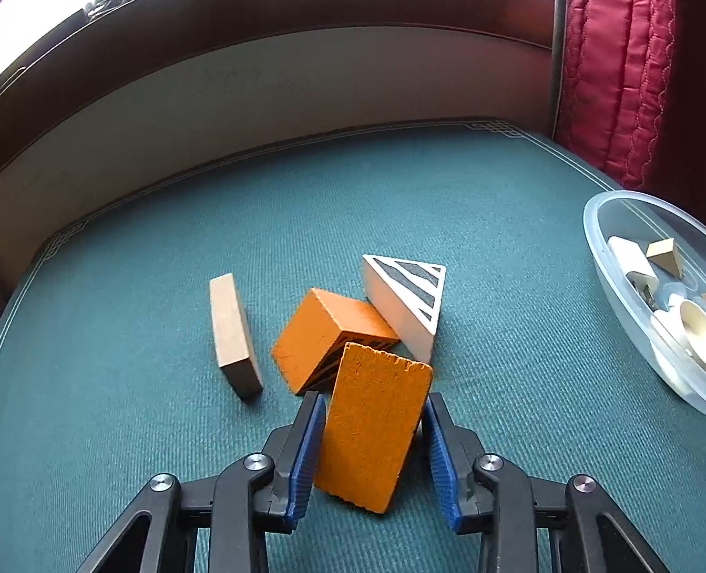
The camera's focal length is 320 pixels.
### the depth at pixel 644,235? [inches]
8.0 in

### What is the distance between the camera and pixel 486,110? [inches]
17.1 in

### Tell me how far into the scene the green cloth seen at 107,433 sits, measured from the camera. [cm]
12.7 cm

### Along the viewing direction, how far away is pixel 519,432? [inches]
4.5 in

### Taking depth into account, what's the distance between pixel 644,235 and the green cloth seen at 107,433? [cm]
43.0 cm

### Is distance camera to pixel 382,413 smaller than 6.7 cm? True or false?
False

